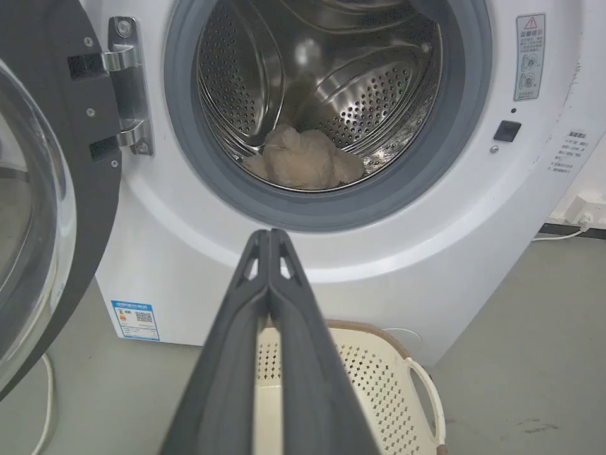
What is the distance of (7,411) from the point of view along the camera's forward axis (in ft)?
1.475

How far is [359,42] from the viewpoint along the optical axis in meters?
0.621

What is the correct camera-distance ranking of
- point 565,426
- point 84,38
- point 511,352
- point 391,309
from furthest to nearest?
point 511,352 → point 565,426 → point 391,309 → point 84,38

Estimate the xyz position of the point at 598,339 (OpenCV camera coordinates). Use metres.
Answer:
(0.711, 0.270, 0.766)

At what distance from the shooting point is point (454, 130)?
1.138ft

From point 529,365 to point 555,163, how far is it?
540 mm

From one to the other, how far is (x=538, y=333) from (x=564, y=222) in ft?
1.740

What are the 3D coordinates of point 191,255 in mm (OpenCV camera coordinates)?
(-161, 40, 428)

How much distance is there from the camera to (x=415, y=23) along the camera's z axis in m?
0.593

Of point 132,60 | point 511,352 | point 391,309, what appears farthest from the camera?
point 511,352

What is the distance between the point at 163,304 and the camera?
494 millimetres

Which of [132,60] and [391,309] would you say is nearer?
[132,60]

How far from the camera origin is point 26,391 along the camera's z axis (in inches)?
18.82

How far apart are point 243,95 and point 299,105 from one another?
127mm

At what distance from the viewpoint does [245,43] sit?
612 mm

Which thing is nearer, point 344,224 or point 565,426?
point 344,224

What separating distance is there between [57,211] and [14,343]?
9.5 cm

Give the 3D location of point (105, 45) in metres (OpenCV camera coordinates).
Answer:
(-0.194, -0.179, 0.276)

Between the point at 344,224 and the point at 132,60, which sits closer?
the point at 132,60

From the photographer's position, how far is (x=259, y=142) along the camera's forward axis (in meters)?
0.743

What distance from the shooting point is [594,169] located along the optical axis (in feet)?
3.198

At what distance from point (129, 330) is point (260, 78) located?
0.572 meters

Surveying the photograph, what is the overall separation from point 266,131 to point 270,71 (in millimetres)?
134
